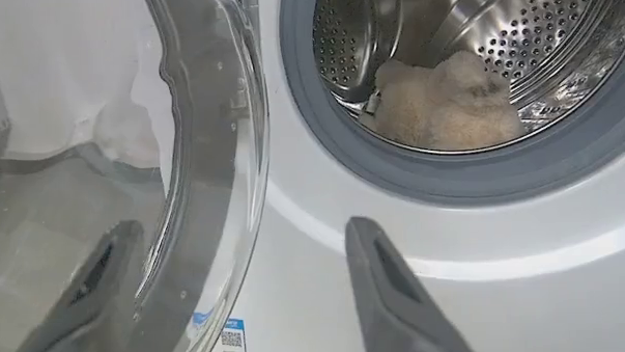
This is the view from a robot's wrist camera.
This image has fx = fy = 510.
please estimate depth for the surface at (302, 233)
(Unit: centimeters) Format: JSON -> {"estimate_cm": 53.3}
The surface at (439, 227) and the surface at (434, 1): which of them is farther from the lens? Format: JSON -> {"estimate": "surface at (434, 1)"}
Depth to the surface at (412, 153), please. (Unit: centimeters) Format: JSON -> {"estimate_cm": 56.9}
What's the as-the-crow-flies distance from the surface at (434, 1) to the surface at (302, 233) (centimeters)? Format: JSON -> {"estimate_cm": 45.0}
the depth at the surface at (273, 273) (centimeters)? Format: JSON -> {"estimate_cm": 56.6}
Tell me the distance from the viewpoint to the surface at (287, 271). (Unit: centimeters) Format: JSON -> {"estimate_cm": 56.2}
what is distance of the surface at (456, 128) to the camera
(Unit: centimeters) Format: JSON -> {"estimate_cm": 64.4}
